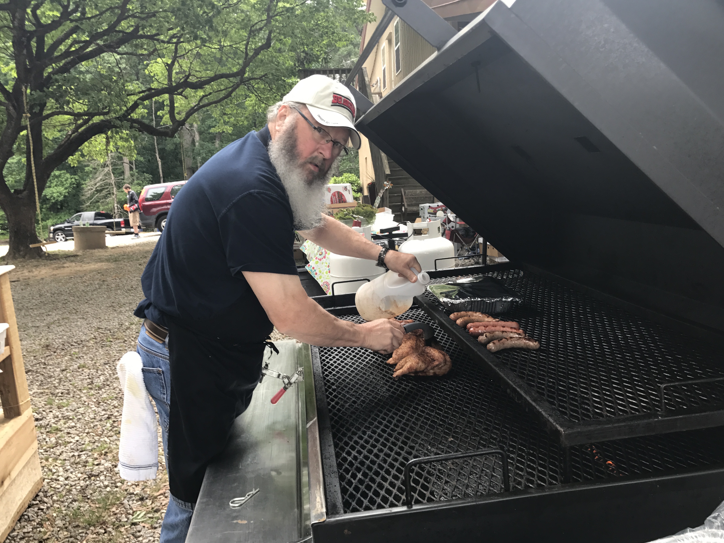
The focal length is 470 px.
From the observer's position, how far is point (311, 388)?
2078 mm

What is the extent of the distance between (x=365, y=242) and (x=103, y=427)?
11.1 ft

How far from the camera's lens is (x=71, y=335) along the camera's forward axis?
288 inches

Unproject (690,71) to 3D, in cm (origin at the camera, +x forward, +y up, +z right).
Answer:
(110, 46, 75)

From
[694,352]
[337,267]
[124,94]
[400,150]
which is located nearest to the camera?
[694,352]

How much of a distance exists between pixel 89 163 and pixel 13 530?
127 ft

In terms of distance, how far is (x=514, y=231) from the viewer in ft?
9.82

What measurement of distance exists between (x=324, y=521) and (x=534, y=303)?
5.89 ft

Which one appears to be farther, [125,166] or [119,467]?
[125,166]

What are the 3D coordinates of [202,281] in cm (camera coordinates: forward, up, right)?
(185, -4, -62)

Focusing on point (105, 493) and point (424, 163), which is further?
point (105, 493)

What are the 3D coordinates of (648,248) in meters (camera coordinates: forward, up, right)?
(2.17, 0.10, 1.30)

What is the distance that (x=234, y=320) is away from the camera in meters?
1.90

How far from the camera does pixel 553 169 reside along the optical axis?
230cm

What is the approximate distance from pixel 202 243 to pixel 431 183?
4.79ft

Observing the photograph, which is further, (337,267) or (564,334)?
(337,267)

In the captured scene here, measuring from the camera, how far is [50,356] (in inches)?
252

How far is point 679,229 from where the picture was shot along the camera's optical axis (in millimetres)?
1946

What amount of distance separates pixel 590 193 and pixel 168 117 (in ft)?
64.8

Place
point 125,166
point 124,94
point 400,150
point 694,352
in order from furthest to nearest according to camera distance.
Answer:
point 125,166 → point 124,94 → point 400,150 → point 694,352

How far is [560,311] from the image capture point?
8.03ft

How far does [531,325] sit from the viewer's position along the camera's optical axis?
2.30 metres

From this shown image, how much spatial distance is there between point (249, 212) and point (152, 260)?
789mm
